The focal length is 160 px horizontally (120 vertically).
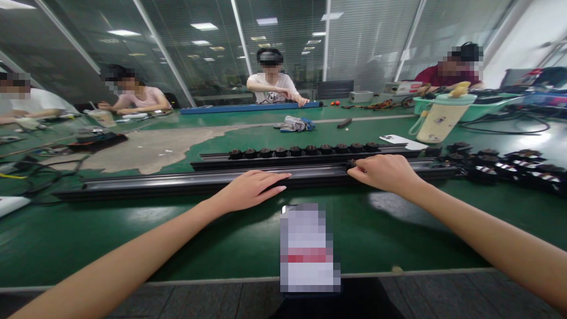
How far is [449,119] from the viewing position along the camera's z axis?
43.4 cm

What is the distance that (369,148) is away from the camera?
0.43 m

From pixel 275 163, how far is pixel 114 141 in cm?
80.7

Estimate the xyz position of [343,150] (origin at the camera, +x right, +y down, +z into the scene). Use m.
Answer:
(0.169, -0.032, 0.425)

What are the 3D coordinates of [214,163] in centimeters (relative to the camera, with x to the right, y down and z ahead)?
(-18.9, 1.7, 44.5)

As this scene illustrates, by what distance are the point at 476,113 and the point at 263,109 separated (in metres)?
1.22

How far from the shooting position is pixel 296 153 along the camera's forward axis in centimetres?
44.2

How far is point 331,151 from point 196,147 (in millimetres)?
528

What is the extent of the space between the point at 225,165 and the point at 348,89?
2.23 metres

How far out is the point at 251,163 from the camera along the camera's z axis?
1.436 feet

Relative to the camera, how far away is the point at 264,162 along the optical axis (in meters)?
0.43

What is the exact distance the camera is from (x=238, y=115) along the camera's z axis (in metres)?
1.38

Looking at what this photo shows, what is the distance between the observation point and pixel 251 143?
640 mm

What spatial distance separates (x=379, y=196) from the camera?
313 mm

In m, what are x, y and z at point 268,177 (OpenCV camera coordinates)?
(-0.028, 0.046, 0.303)

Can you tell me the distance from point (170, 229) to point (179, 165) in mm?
363

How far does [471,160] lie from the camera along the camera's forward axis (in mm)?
375
